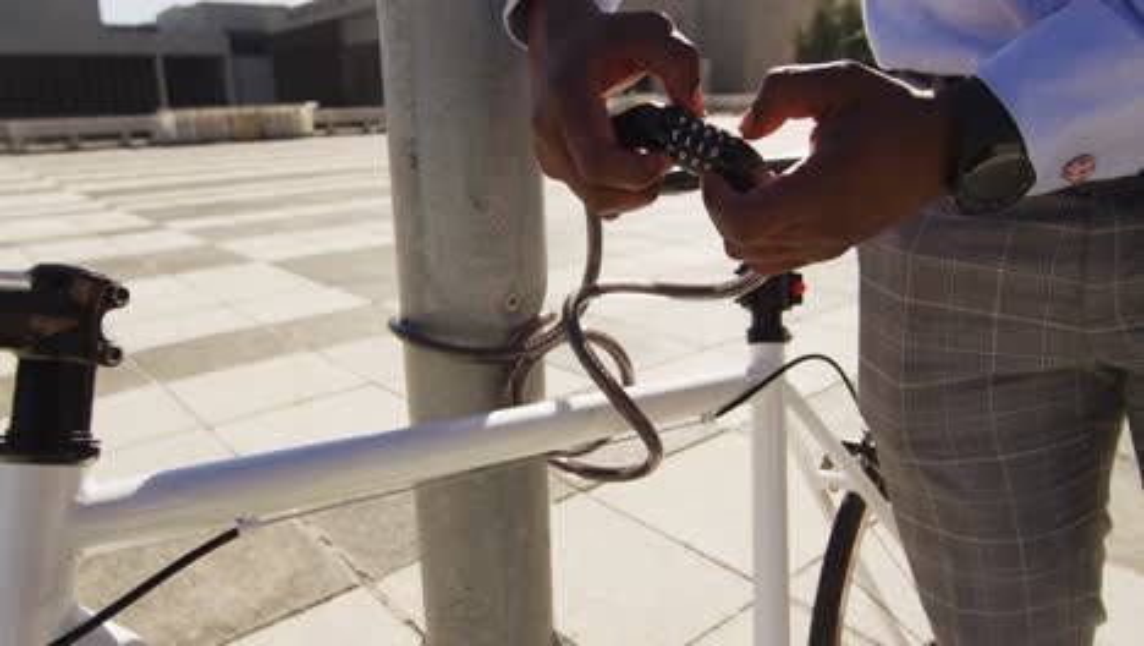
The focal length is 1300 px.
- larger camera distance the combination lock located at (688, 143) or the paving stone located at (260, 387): the paving stone
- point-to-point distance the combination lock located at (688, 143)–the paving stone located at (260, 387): 219.5 centimetres
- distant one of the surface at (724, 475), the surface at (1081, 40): the surface at (724, 475)
